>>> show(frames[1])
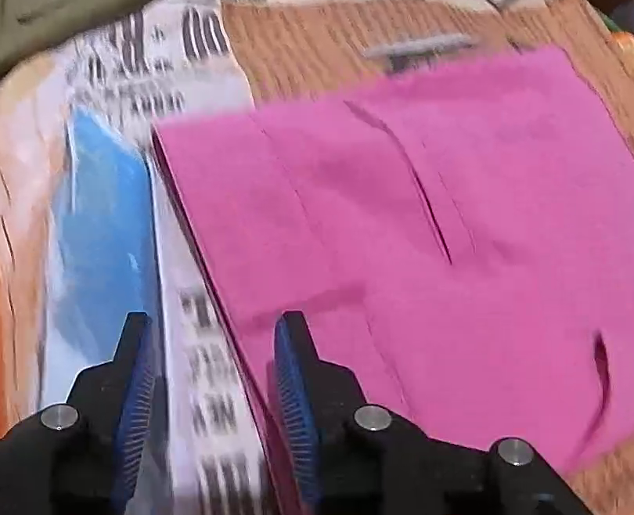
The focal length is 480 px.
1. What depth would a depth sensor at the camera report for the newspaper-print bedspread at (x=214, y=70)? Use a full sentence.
The distance between the lens and the newspaper-print bedspread at (x=214, y=70) is 279 mm.
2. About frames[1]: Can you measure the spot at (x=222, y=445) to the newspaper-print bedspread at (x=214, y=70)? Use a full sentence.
The newspaper-print bedspread at (x=214, y=70) lies at a distance from the spot at (x=222, y=445) of about 224 mm.
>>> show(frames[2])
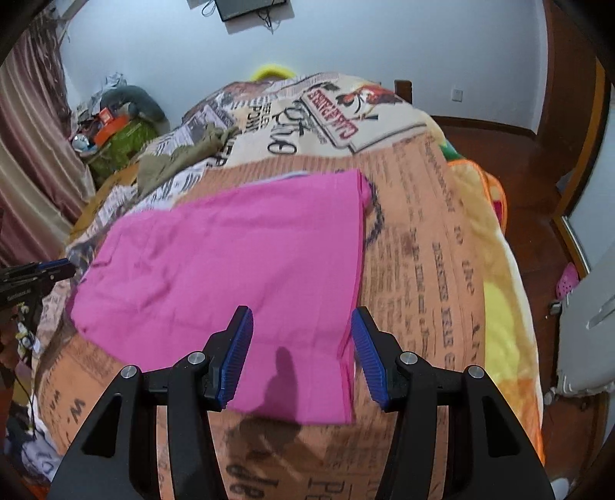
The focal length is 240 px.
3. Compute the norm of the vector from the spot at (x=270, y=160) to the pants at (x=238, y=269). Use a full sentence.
The actual distance between the spot at (x=270, y=160) and the pants at (x=238, y=269) is close to 237 mm.
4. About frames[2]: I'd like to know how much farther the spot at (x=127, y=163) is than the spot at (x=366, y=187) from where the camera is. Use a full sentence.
The front-to-back separation from the spot at (x=366, y=187) back to the spot at (x=127, y=163) is 942 mm.
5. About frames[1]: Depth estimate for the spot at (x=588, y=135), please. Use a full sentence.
The depth of the spot at (x=588, y=135) is 299 mm.
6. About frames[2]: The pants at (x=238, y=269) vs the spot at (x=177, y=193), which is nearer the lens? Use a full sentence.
Between the pants at (x=238, y=269) and the spot at (x=177, y=193), the one that comes first in depth is the pants at (x=238, y=269).
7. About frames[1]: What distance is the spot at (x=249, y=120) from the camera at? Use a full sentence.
The spot at (x=249, y=120) appears at a camera distance of 207 mm.
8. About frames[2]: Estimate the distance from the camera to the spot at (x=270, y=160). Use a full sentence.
The spot at (x=270, y=160) lies at roughly 373 mm from the camera.
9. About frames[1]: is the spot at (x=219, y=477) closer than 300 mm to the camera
yes
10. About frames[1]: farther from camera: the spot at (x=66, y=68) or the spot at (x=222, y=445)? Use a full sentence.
Of the spot at (x=66, y=68) and the spot at (x=222, y=445), the more remote from the camera is the spot at (x=66, y=68).
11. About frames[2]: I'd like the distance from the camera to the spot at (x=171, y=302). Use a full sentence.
The distance between the lens and the spot at (x=171, y=302) is 189 mm.
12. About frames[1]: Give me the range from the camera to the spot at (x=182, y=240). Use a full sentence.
The camera is separated from the spot at (x=182, y=240) by 194 mm.
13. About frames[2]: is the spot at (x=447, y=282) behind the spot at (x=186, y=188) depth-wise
no
